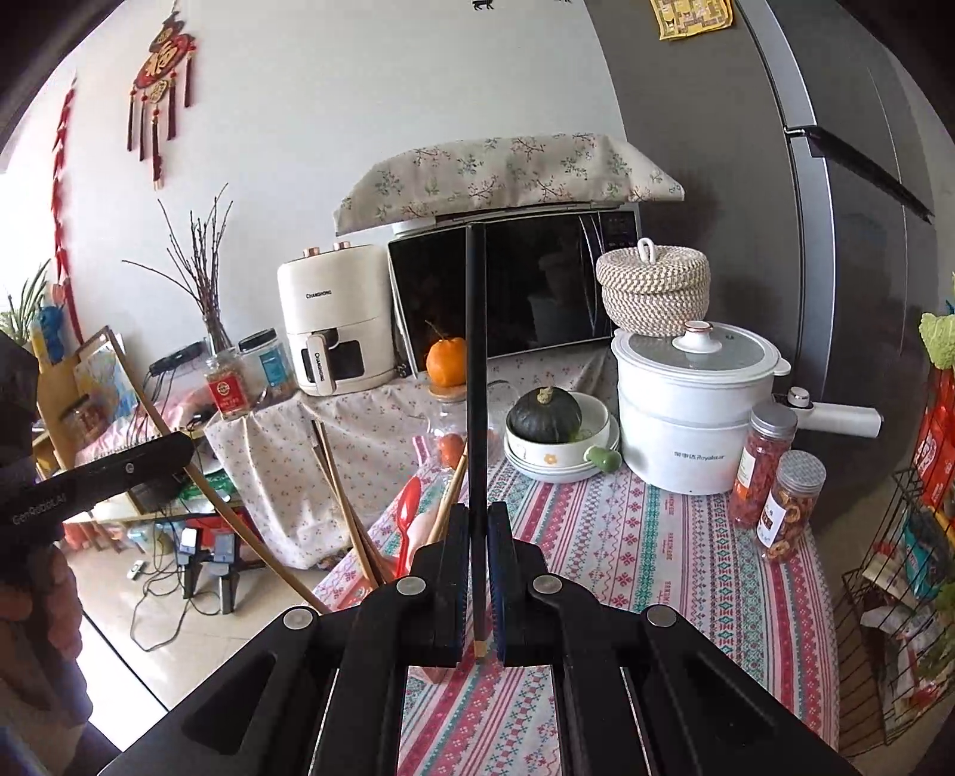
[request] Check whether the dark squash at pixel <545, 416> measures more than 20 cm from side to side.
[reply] No.
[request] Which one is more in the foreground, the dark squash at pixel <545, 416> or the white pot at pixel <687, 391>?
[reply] white pot
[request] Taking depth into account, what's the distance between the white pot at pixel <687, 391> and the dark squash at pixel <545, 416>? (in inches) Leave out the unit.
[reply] 7.6
